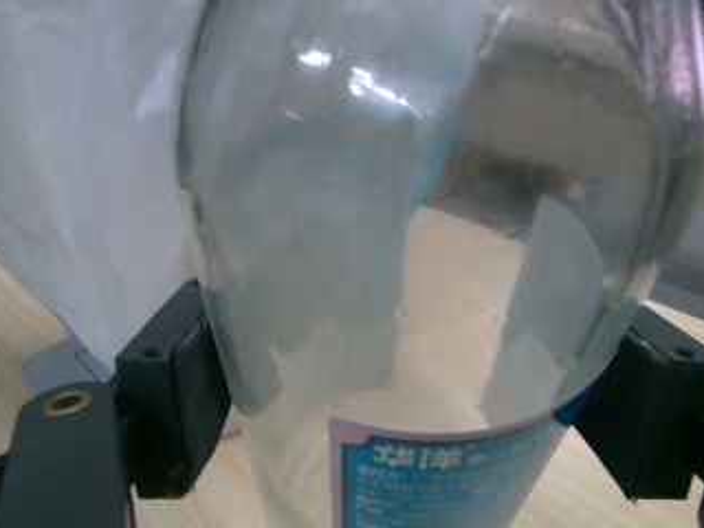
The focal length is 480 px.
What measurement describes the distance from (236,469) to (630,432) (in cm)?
22.5

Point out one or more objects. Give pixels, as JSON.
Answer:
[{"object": "clear bottle", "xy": [432, 221]}]

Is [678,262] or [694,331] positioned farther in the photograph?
[678,262]

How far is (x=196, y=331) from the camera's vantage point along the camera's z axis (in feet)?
0.245

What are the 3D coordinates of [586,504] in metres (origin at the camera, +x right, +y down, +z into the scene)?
(0.124, 0.128, 0.253)

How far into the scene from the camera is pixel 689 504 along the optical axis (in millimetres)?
257

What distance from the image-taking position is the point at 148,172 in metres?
0.181

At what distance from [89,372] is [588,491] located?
0.281 metres

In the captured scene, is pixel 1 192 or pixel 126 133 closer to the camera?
pixel 126 133

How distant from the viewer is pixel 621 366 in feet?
0.251

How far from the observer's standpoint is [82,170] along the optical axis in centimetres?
18.6

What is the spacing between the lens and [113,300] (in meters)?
0.207

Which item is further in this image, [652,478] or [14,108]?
[14,108]

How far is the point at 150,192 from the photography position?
18.5 cm

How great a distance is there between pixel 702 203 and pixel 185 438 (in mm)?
1621

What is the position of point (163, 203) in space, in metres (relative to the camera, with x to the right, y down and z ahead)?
(-0.074, -0.024, 0.188)

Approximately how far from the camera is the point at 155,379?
67 mm
